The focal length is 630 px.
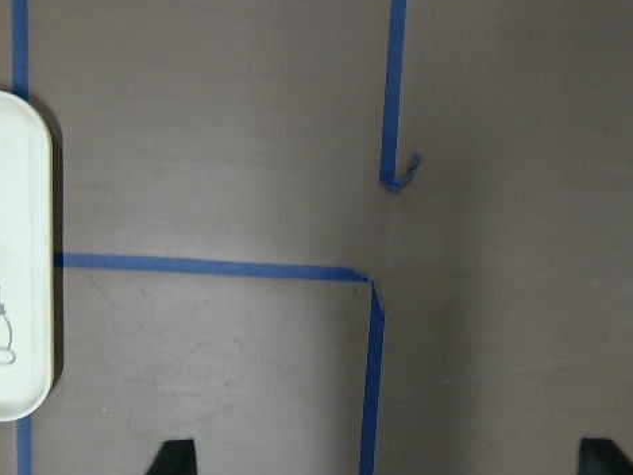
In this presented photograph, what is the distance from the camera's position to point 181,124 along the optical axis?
1.350 ft

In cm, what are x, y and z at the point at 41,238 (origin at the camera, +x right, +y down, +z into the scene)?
(-18.2, 0.0, 42.3)

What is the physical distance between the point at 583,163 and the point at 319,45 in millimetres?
192

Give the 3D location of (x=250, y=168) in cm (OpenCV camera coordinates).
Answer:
(-4.4, -4.6, 41.5)

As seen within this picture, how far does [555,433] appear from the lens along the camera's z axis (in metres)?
0.443

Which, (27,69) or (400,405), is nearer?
(27,69)

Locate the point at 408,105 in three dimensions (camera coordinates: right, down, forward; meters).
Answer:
(0.060, -0.086, 0.407)

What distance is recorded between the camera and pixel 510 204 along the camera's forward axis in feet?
1.365

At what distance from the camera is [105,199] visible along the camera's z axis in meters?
0.421

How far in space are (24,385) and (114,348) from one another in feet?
0.219

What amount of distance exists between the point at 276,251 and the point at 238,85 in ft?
0.367

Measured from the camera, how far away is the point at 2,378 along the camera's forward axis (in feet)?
1.448

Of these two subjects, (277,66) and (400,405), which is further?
(400,405)

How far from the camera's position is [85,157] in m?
0.416

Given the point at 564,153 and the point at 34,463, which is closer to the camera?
the point at 564,153

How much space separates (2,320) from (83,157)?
0.411 feet

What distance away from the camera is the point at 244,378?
44.0cm

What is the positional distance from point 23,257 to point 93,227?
5.1 cm

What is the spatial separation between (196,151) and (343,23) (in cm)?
12.7

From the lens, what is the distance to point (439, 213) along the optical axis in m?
0.418

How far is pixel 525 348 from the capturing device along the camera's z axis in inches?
17.03
